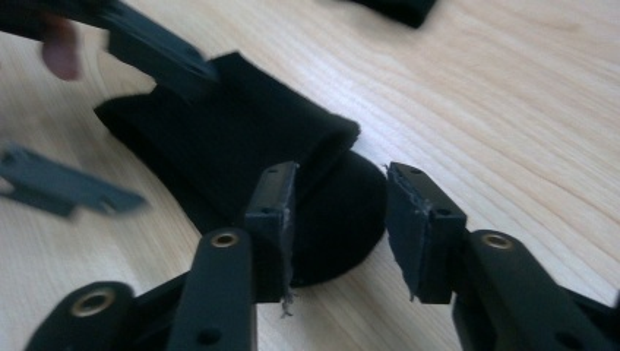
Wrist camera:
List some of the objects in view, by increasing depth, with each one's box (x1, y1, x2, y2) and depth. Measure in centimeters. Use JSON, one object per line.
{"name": "black object", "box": [26, 162, 297, 351], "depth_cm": 6.2}
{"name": "black object", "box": [386, 164, 620, 351], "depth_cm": 6.3}
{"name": "black object", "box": [0, 0, 218, 99], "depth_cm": 11.6}
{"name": "black object", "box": [95, 54, 386, 287], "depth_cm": 16.4}

